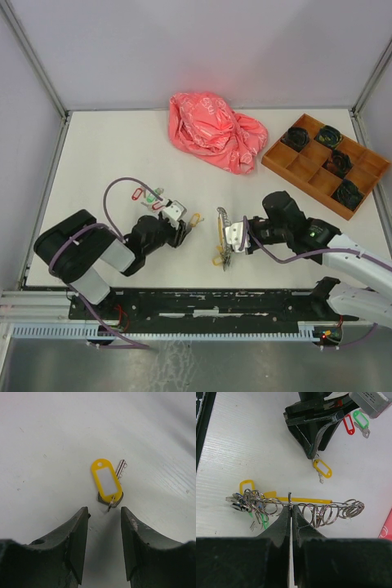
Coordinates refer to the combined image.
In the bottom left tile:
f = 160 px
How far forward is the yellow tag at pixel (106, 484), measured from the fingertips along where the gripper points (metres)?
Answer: 0.026
